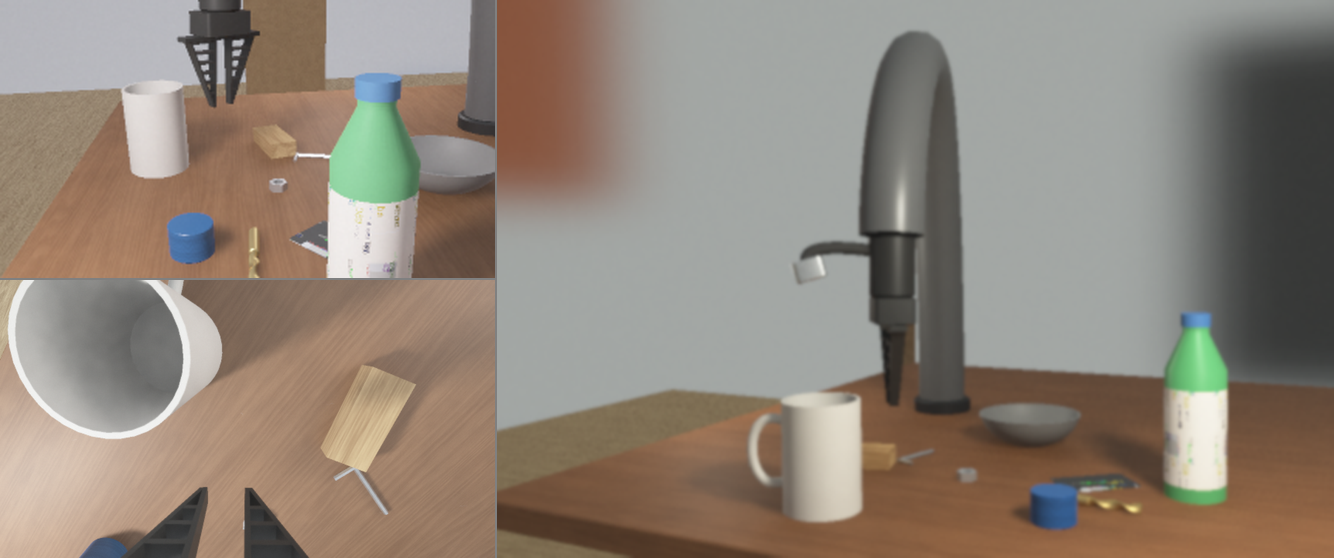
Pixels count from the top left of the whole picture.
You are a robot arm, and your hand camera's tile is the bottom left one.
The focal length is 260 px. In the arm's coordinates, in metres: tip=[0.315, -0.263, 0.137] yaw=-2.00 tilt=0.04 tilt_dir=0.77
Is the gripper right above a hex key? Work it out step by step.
Hex key: pixel (365, 484)
Where the gripper would land: (236, 439)
Gap right in the picture ~ 0.121 m
Gap up in the picture ~ -0.040 m
Picture right, in the arm's axes = (cos(yaw), sin(yaw)) = (cos(-2.00), sin(-2.00)) = (-0.416, -0.909)
Picture up, in the arm's axes = (-sin(yaw), cos(yaw)) = (0.909, -0.416)
Move = gap right * picture right + gap up * picture up = 0.121 * (-0.416, -0.909) + (-0.040) * (0.909, -0.416) = (-0.087, -0.093) m
New position = tip + move = (0.315, -0.263) + (-0.087, -0.093) = (0.228, -0.356) m
Length of the move = sqrt((-0.087)**2 + (-0.093)**2) = 0.127 m
Lined up (within 0.02 m)? 0.127 >= 0.02, so no
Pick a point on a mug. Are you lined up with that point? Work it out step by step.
Mug: pixel (111, 351)
Where the gripper would land: (236, 439)
Gap right in the picture ~ -0.089 m
Gap up in the picture ~ 0.078 m
Picture right, in the arm's axes = (cos(yaw), sin(yaw)) = (cos(-2.00), sin(-2.00)) = (-0.416, -0.909)
Picture up, in the arm's axes = (-sin(yaw), cos(yaw)) = (0.909, -0.416)
Move = gap right * picture right + gap up * picture up = -0.089 * (-0.416, -0.909) + 0.078 * (0.909, -0.416) = (0.108, 0.048) m
New position = tip + move = (0.315, -0.263) + (0.108, 0.048) = (0.423, -0.215) m
Length of the move = sqrt(0.108**2 + 0.048**2) = 0.118 m
Lined up (within 0.02 m)? 0.118 >= 0.02, so no
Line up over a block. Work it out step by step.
Block: pixel (366, 417)
Where the gripper would land: (236, 439)
Gap right in the picture ~ 0.105 m
Gap up in the picture ~ 0.029 m
Picture right, in the arm's axes = (cos(yaw), sin(yaw)) = (cos(-2.00), sin(-2.00)) = (-0.416, -0.909)
Picture up, in the arm's axes = (-sin(yaw), cos(yaw)) = (0.909, -0.416)
Move = gap right * picture right + gap up * picture up = 0.105 * (-0.416, -0.909) + 0.029 * (0.909, -0.416) = (-0.017, -0.108) m
New position = tip + move = (0.315, -0.263) + (-0.017, -0.108) = (0.298, -0.371) m
Length of the move = sqrt((-0.017)**2 + (-0.108)**2) = 0.109 m
Lined up to begin with (within 0.02 m)? 0.109 >= 0.02, so no
